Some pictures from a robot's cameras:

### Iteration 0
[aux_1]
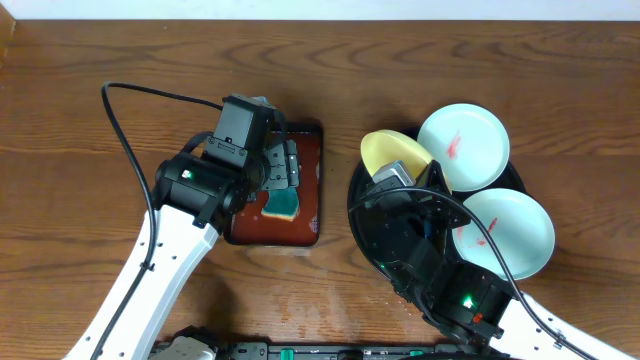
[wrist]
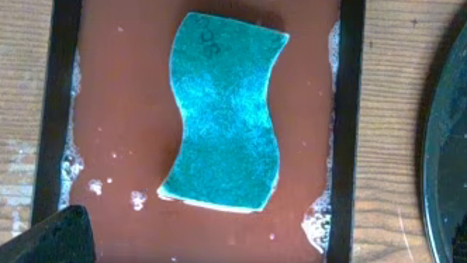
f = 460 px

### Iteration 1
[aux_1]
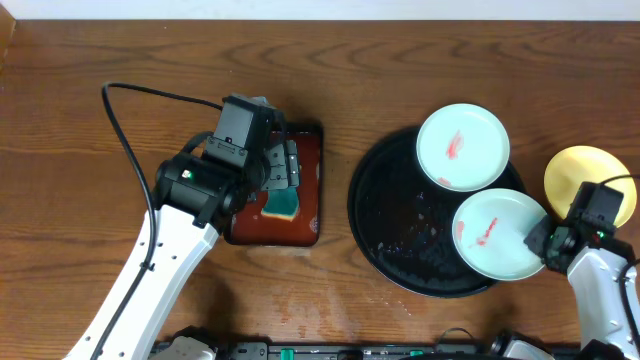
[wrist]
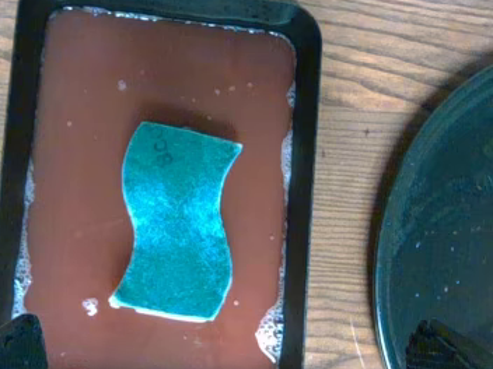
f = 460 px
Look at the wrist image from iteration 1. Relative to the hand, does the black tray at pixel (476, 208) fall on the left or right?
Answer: It's right for the black tray at pixel (476, 208).
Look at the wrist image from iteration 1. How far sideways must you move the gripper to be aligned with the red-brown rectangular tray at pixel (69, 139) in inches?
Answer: I'd say 4.1 inches to the left.
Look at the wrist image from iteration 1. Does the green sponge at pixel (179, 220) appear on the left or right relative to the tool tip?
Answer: That's left.
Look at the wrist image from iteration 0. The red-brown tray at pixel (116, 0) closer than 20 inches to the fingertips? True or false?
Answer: True
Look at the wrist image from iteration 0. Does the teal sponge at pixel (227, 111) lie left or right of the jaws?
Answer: From what I can see, left.
